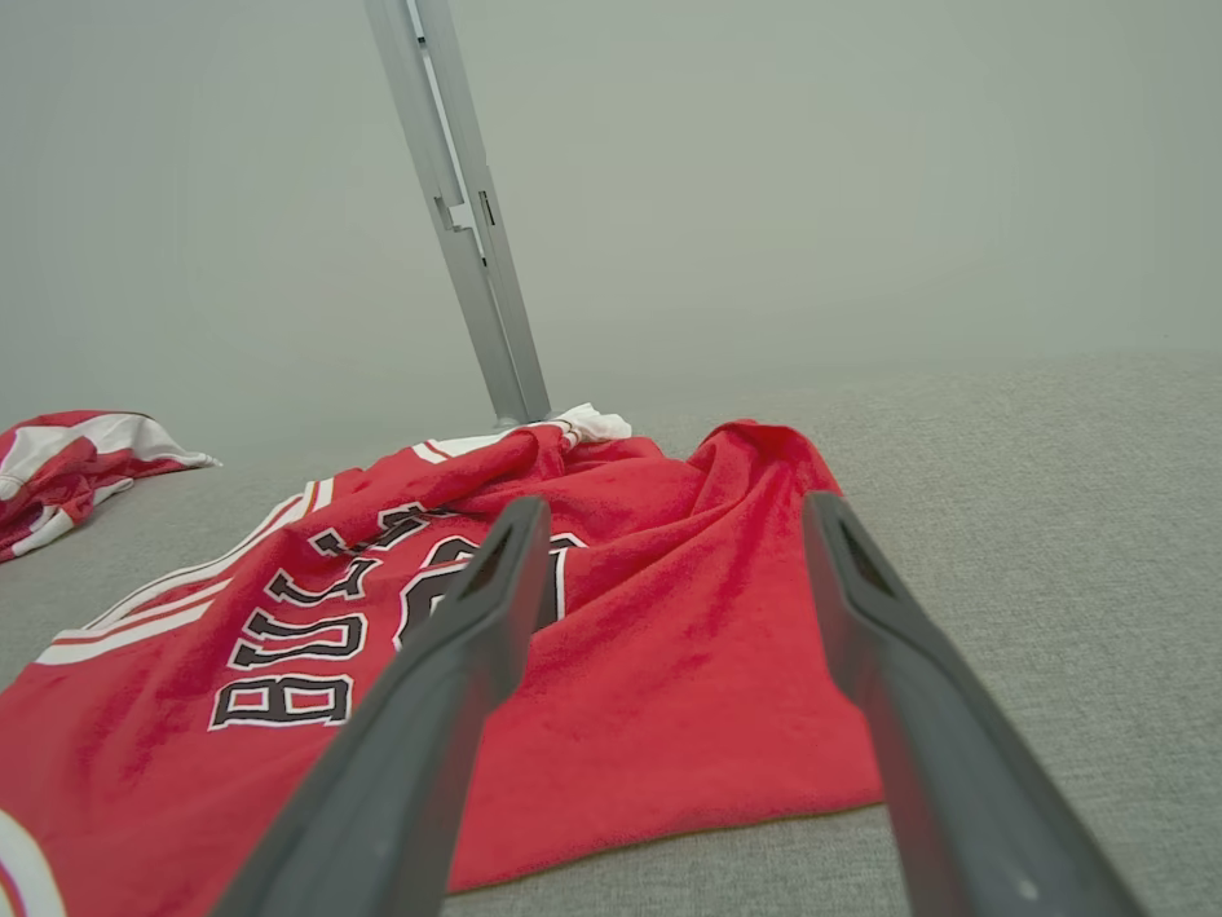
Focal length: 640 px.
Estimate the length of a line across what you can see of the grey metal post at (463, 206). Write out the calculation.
Physical span ≈ 7.5 cm
Edge pixels: (431, 216), (495, 197)
Span in pixels = √((495 − 431)² + (216 − 197)²) = 67 px
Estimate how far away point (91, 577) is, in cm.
36.6
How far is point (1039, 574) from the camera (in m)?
0.255
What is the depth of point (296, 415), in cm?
82.1
